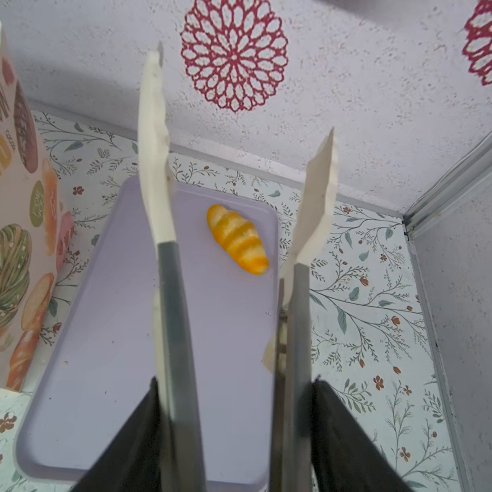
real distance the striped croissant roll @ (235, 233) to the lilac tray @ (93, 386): 254mm.
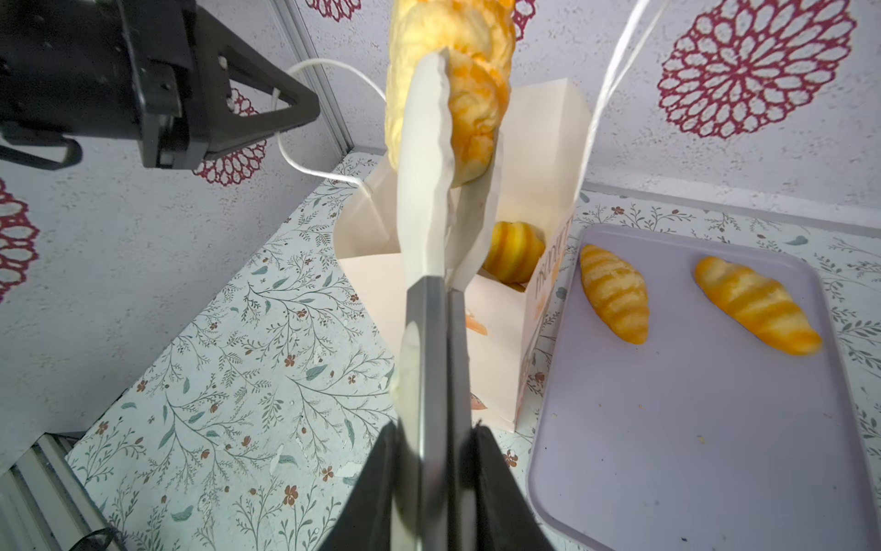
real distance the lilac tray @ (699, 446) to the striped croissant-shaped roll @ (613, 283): 171mm.
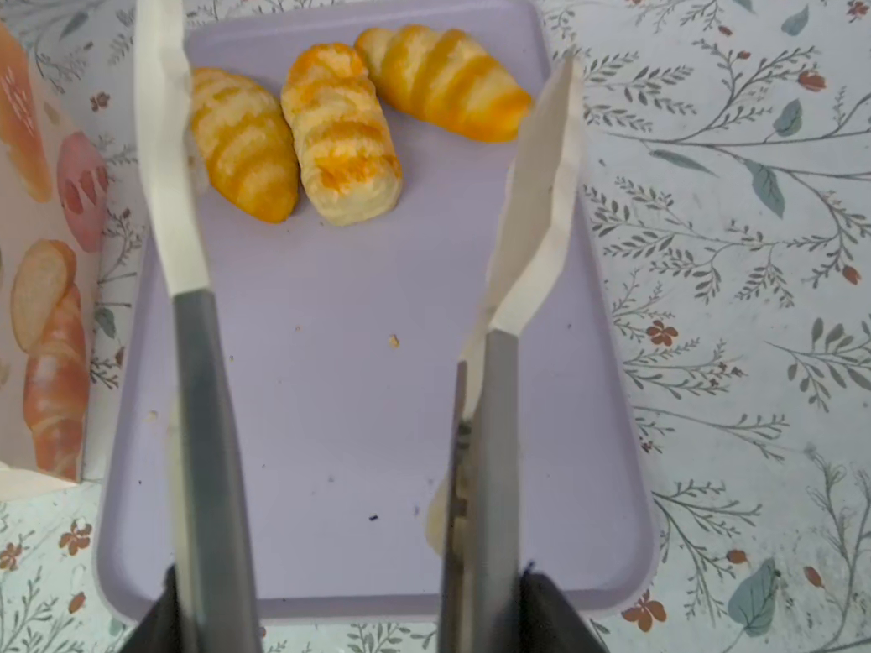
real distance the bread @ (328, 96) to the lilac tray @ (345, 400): 168mm.
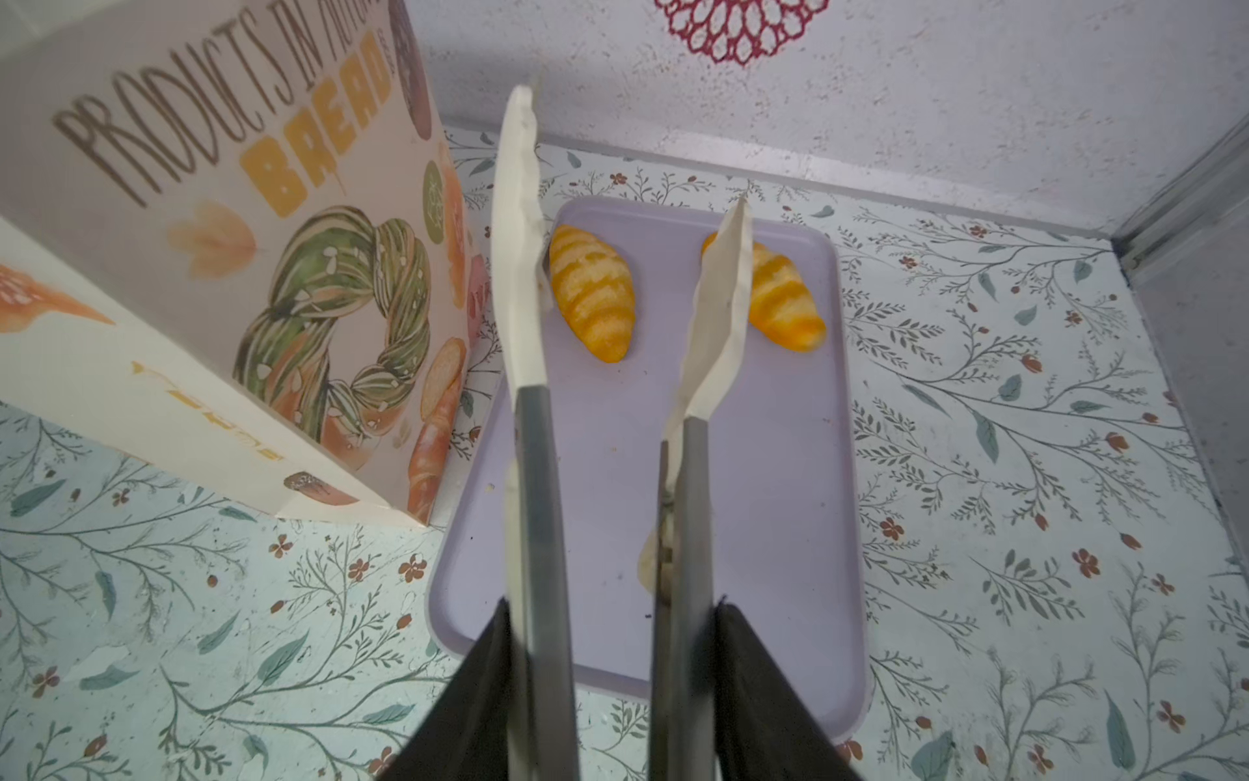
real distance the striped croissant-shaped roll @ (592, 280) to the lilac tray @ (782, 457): 192mm.
